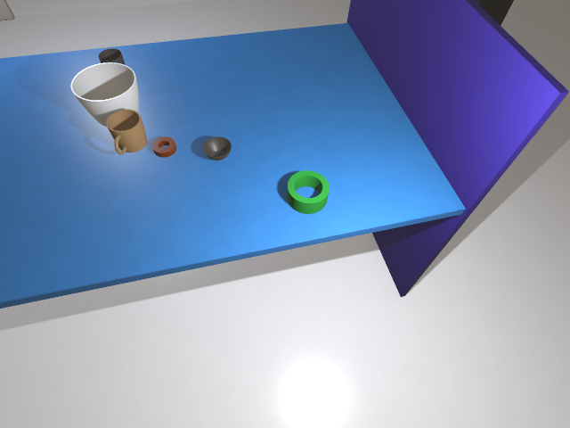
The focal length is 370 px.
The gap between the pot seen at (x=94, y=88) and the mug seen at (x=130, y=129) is 17 millimetres.
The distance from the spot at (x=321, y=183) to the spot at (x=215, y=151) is 337 millimetres.
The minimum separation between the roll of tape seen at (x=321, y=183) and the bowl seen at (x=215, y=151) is 196 millimetres.
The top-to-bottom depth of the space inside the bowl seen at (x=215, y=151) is 34 millimetres.
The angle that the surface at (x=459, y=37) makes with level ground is 90 degrees.
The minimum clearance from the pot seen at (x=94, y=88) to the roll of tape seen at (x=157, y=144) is 127 millimetres.
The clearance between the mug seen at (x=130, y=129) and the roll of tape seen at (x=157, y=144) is 27 millimetres.
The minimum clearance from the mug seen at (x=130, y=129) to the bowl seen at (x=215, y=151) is 180 millimetres.
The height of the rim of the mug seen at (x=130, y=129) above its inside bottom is 84 millimetres.
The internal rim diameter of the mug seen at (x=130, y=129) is 85 millimetres.
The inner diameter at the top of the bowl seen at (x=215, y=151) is 78 millimetres.
